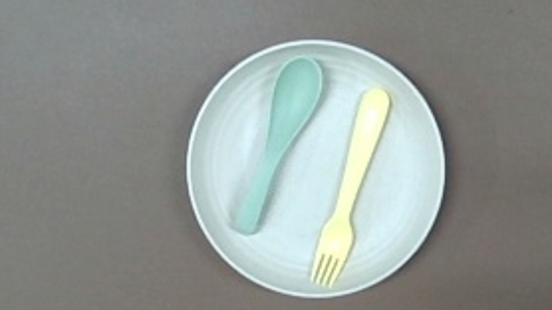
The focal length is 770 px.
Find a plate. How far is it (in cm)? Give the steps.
Location: (400, 201)
Edge pixels: (315, 40), (315, 297)
Span in the image = 297 − 40 = 257 px
Actual span ≈ 20.2 cm
Distance from the camera = focal length × actual span ÷ span in the image = 770 × 20.2 ÷ 257 = 60.5 cm
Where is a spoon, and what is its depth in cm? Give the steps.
Location: (298, 86)
Edge pixels: (235, 223), (311, 61)
Span in the image = √((311 − 235)² + (223 − 61)²) = 179 px
Actual span ≈ 14.1 cm
Distance from the camera = focal length × actual span ÷ span in the image = 770 × 14.1 ÷ 179 = 60.7 cm
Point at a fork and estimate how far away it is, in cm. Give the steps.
Location: (334, 249)
Edge pixels: (323, 284), (381, 88)
Span in the image = √((381 − 323)² + (284 − 88)²) = 204 px
Actual span ≈ 16.3 cm
Distance from the camera = focal length × actual span ÷ span in the image = 770 × 16.3 ÷ 204 = 61.5 cm
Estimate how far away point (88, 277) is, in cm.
63.7
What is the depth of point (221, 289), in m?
0.636
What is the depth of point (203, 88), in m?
0.606
